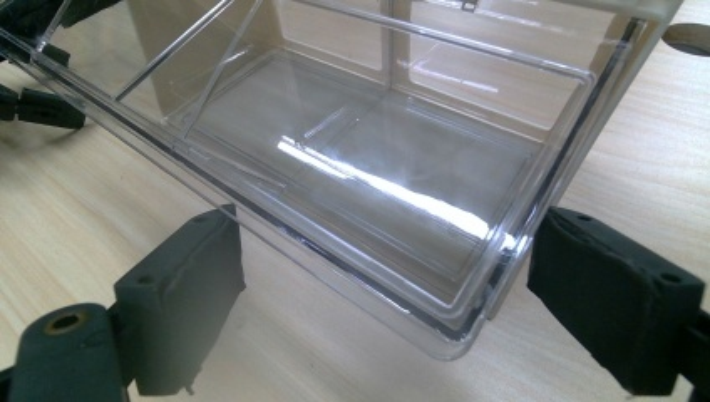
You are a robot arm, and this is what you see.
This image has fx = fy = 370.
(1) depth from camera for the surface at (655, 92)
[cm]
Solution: 25.6 centimetres.
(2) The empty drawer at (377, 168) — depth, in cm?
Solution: 23.2 centimetres.
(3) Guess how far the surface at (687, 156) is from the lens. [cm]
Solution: 21.9 centimetres.
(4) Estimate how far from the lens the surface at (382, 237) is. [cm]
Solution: 20.2 centimetres.
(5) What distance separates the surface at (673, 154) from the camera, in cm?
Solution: 22.1 centimetres.
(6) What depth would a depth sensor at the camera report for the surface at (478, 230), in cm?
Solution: 19.9 centimetres.
